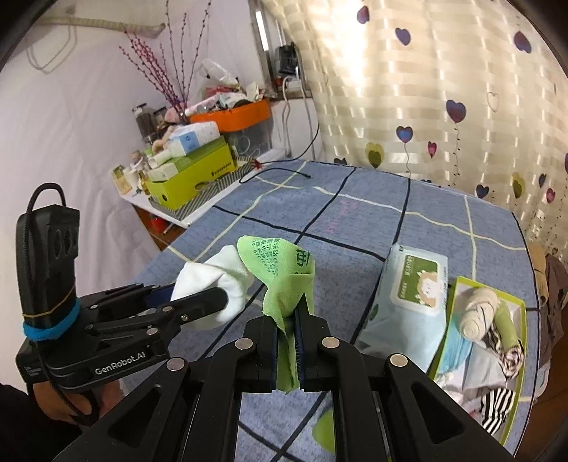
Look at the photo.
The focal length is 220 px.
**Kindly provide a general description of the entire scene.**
The photograph shows a bright room with a large surface covered in blue-grey checked fabric, upon which lie a light-coloured pack with a floral label and an open box of soft items. Black robotic gripper hardware occupies the foreground, near a green and white cloth. A cluttered shelf stands at the left, and a pale curtain with heart shapes hangs at the back.

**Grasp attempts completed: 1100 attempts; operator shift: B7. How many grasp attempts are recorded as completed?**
1100 attempts

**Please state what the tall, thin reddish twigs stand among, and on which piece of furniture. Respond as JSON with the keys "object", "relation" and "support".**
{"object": "reddish twigs", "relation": "standing among assorted items on", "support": "white shelf or side table"}

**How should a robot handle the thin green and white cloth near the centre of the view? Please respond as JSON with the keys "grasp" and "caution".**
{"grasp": "pinch a fold of the fabric gently and lift it slowly", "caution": "avoid pulling sharply or snagging the cloth on the gripper"}

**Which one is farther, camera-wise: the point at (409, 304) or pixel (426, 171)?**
Pixel (426, 171)

